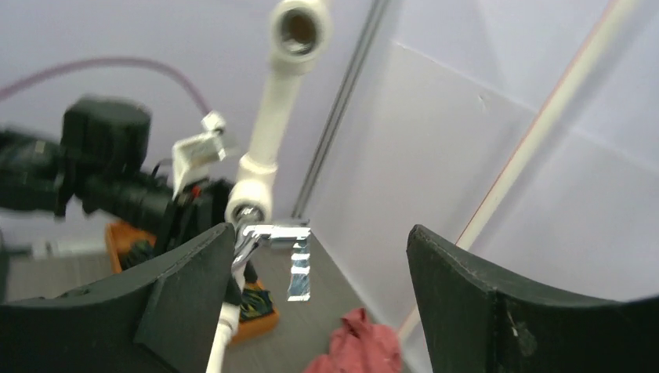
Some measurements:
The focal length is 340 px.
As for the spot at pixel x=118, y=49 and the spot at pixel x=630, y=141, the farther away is the spot at pixel x=118, y=49.
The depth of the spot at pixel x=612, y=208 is 0.50m.
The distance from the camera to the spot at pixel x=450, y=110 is 0.70m.
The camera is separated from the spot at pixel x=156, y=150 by 0.75m.
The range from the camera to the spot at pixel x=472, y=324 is 0.08m.
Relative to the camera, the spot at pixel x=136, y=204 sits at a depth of 0.33m.
